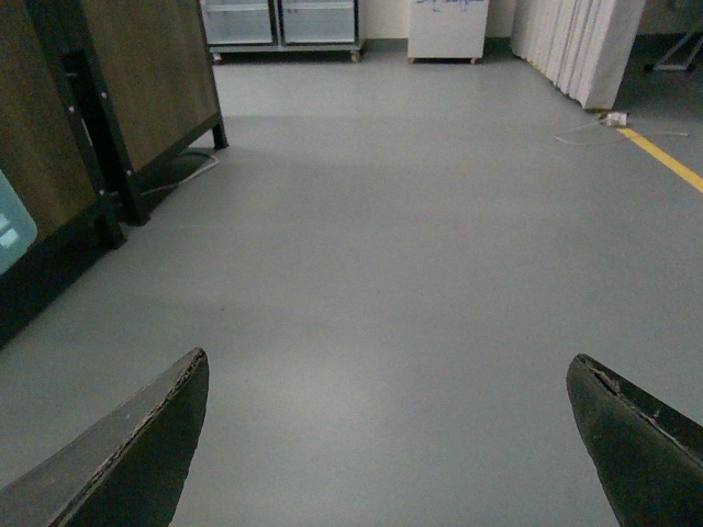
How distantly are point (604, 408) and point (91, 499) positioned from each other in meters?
0.090

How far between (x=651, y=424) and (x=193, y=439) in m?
0.087

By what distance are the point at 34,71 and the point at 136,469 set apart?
1.101 metres

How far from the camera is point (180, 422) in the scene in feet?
0.276

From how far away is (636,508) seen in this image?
79mm

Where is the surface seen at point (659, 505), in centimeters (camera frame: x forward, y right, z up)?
(7.4, 5.3, -4.1)

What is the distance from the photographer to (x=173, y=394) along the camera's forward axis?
0.081 metres

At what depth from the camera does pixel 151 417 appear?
0.075 metres

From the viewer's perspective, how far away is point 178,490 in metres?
0.086

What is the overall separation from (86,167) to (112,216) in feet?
0.459

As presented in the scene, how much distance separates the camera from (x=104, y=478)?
0.064m

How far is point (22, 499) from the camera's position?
0.059 m

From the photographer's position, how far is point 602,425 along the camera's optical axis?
87mm

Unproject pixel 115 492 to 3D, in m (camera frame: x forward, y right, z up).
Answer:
(0.066, -0.036, -0.034)

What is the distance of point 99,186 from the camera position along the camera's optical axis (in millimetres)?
1072

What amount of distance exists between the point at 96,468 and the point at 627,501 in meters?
0.092

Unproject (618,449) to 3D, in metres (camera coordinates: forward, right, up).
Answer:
(0.083, 0.051, -0.035)
